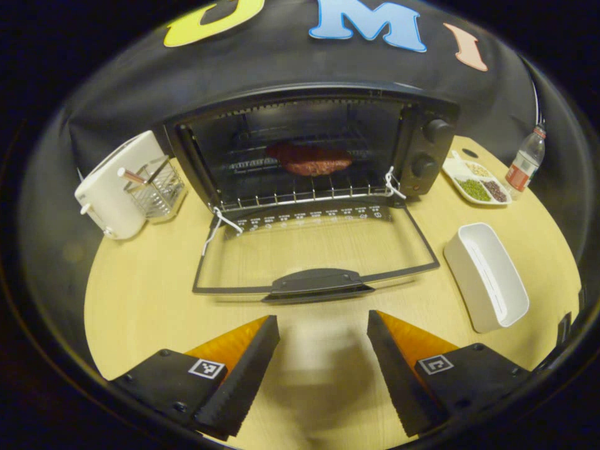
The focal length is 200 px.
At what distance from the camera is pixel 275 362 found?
0.530 ft

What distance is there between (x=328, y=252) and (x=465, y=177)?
1.119ft

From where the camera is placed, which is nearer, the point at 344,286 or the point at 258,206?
the point at 344,286

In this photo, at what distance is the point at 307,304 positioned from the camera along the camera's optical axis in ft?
0.674

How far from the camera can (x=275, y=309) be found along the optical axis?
205mm

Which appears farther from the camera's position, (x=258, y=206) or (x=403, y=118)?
(x=258, y=206)

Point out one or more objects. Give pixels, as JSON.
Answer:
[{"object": "desk", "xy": [135, 300]}, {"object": "empty white tray", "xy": [489, 275]}, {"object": "bottle", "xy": [525, 164]}, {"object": "white toaster", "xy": [114, 184]}, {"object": "food", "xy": [309, 160]}, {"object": "little wire basket", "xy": [160, 187]}]

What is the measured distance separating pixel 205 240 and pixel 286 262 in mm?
138

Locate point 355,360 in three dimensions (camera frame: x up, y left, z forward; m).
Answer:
(-0.157, -0.053, 0.153)

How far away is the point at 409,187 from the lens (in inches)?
9.88

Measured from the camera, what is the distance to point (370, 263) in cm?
22.9

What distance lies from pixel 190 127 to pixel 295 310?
25.5 cm

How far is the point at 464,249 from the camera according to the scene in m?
0.169

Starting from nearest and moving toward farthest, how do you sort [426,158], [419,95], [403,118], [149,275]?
[419,95]
[403,118]
[426,158]
[149,275]

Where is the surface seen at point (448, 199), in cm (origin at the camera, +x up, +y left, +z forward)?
(5.3, -26.2, 28.1)

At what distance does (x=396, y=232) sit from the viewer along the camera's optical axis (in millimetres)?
253

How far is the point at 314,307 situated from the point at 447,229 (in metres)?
0.234

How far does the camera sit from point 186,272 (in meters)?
0.249
